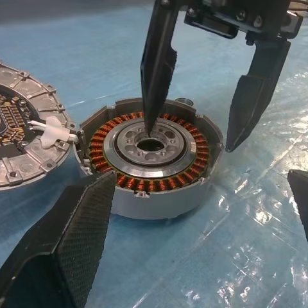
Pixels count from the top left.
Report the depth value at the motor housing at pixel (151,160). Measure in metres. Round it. Depth: 0.15 metres.
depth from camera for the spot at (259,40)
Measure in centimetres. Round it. Looks like 14 centimetres.
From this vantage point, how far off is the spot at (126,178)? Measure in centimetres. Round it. It's about 14 centimetres away.
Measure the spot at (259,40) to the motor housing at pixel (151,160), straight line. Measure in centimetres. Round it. My estimate is 9 centimetres.
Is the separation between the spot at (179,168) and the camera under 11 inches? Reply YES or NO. YES
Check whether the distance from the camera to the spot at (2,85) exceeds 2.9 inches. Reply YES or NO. YES
